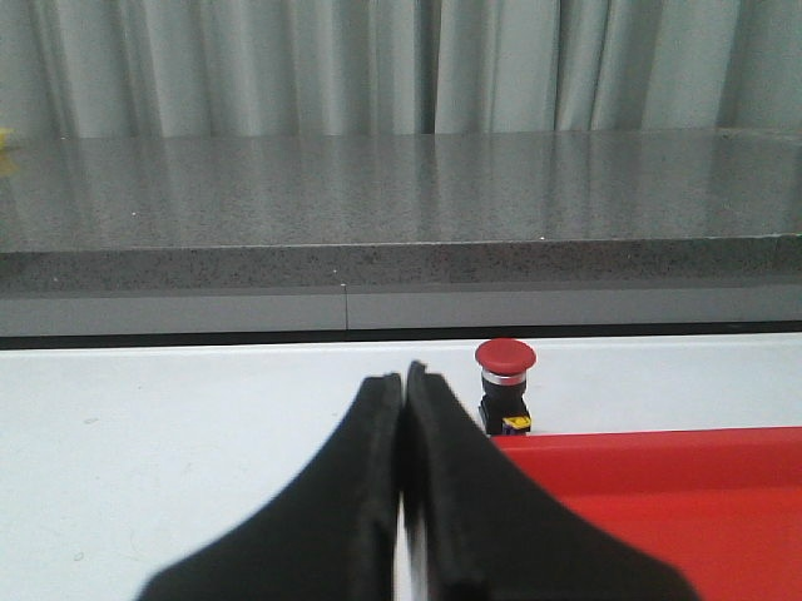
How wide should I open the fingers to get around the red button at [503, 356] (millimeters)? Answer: 38 millimeters
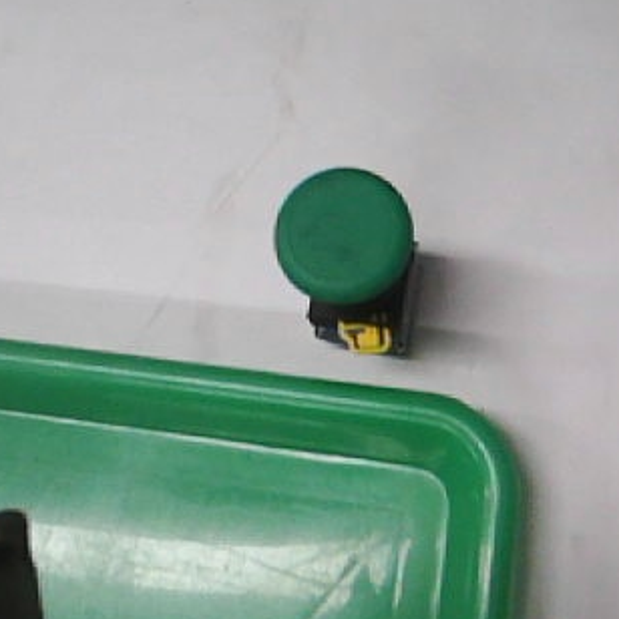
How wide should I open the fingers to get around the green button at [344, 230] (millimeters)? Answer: 37 millimeters
